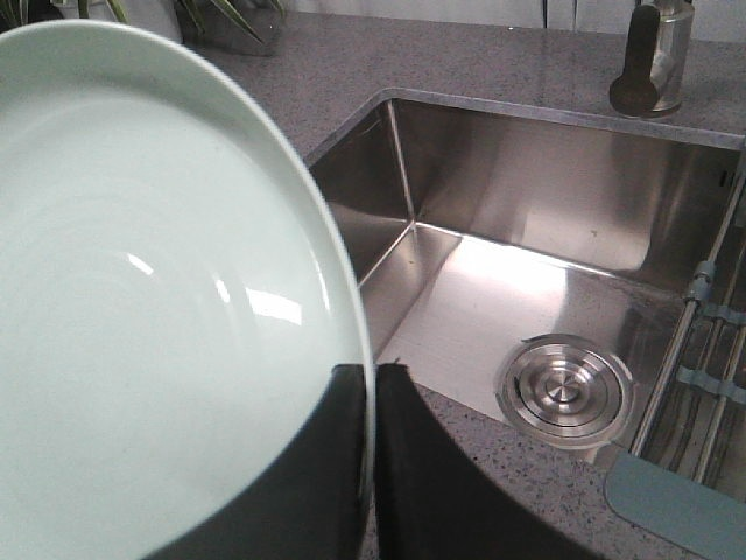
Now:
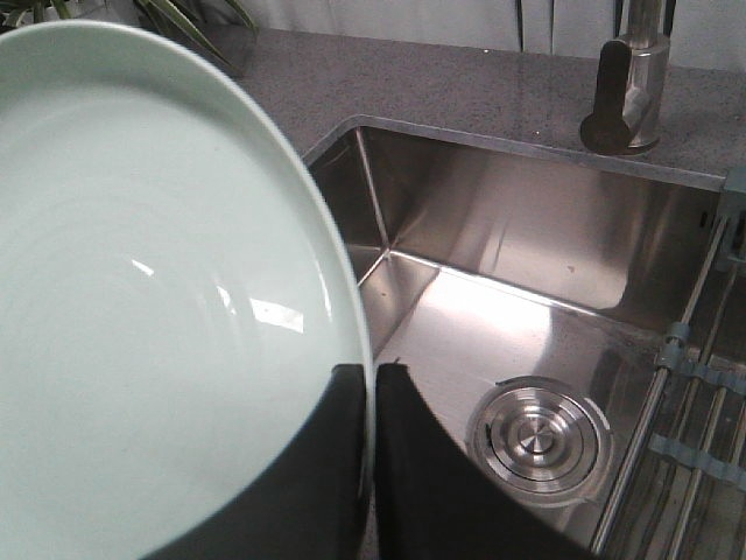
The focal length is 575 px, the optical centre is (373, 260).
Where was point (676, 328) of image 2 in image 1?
[703, 267]
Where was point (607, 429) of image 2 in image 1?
[630, 380]
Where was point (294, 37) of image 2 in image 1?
[322, 19]
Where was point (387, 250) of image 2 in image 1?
[413, 221]
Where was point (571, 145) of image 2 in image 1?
[597, 110]
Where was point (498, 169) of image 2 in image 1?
[526, 137]
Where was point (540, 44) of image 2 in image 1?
[563, 22]
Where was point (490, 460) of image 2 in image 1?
[519, 409]
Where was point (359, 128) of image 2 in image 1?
[391, 101]
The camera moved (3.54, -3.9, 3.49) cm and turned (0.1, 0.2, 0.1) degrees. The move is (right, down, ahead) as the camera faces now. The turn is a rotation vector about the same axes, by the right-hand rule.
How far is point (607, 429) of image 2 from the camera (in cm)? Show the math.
Match in image 1: (630, 380)
Lens distortion: small
With the camera's turn undone = (630, 380) rotated by (-0.1, -0.2, -0.1) degrees = (628, 380)
Disparity in y = 380 - 429 = -49 px
Pixels from centre = 380 - 260 = 120 px
Depth = (focal length × move down - pixels from centre × move ahead) / disparity = (575 × (-3.9) - 120 × 3.49) / (-49) = (-2242.5 - 418.8) / (-49) = -2661.3 / (-49) = 54.3 cm
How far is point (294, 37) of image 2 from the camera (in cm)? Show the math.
Match in image 1: (322, 19)
Lens distortion: small
With the camera's turn undone = (322, 19) rotated by (-0.1, -0.2, -0.1) degrees = (320, 20)
Disparity in x = 320 - 294 = 26 px
Pixels from centre = 320 - 373 = -53 px
Depth = (focal length × move right - pixels from centre × move ahead) / disparity = (575 × 3.54 - (-53) × 3.49) / 26 = (2035.5 - (-184.97)) / 26 = 2220.47 / 26 = 85.4 cm
